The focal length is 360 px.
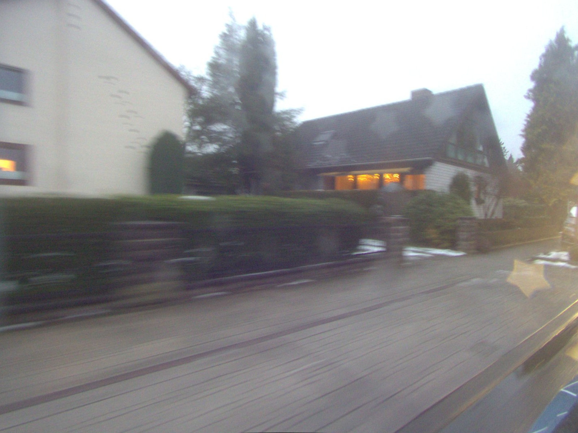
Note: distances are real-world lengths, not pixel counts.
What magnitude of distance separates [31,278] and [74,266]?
469 mm

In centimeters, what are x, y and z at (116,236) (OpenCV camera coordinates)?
(-245, 27, 505)

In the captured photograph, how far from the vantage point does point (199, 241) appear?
5.68 metres

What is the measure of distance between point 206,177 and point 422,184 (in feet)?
53.6

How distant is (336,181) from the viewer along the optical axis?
70.2ft

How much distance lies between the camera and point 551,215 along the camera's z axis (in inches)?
1023

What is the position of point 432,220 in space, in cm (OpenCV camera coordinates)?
(505, 12, 1273)

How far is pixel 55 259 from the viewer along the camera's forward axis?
4.44 metres

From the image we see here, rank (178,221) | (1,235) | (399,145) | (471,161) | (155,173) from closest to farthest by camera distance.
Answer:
(1,235) → (178,221) → (155,173) → (399,145) → (471,161)

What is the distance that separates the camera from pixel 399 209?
1479 centimetres

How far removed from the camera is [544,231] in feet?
60.6

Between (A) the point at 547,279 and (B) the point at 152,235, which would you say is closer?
(B) the point at 152,235

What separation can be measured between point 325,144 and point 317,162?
2227mm

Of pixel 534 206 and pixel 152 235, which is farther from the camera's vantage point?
pixel 534 206

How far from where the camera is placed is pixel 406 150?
17.3 metres

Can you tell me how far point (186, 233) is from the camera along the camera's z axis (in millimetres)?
5581

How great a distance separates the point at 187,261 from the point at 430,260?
6701 millimetres

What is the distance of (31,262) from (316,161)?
17.9 metres

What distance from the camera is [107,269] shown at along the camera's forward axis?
4.90m

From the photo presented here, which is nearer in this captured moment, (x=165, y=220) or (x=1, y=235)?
(x=1, y=235)

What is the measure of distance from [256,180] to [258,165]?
344cm

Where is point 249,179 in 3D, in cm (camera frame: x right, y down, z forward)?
(-299, -265, 2682)

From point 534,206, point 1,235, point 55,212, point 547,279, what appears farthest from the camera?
point 534,206
